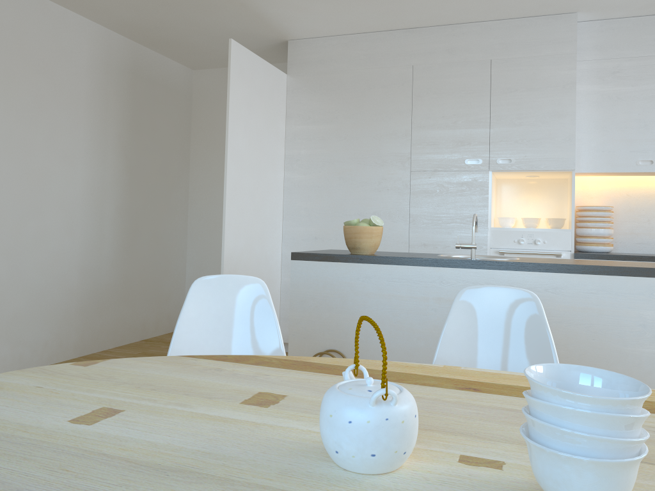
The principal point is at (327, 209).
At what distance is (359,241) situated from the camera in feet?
9.26

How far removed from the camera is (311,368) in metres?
1.39

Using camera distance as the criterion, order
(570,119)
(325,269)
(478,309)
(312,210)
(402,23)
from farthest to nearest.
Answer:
1. (312,210)
2. (402,23)
3. (570,119)
4. (325,269)
5. (478,309)

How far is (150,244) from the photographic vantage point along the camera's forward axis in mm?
5323

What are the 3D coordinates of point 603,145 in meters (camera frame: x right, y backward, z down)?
(2.05, -4.21, -0.48)

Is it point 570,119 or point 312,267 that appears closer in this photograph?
point 312,267

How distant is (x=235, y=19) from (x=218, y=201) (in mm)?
1970

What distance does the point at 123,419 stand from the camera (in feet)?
3.26

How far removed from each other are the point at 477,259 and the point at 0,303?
10.4 ft

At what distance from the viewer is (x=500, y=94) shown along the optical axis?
14.1 ft

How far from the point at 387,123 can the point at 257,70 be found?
3.66ft

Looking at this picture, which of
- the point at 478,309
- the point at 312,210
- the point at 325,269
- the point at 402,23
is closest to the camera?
the point at 478,309

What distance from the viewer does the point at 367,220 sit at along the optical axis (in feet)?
9.62

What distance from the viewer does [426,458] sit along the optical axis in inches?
33.7

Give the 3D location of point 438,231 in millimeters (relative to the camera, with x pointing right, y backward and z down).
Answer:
(863, -4401, 171)

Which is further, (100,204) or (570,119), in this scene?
(100,204)

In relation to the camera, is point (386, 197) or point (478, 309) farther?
point (386, 197)

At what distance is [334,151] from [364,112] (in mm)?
405

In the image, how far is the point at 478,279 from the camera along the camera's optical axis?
2543mm

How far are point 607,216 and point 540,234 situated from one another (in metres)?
0.60

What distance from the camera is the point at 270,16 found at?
14.3ft

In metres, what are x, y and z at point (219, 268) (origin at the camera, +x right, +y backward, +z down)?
(-1.09, -5.74, 0.60)

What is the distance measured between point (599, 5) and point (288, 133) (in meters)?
2.55
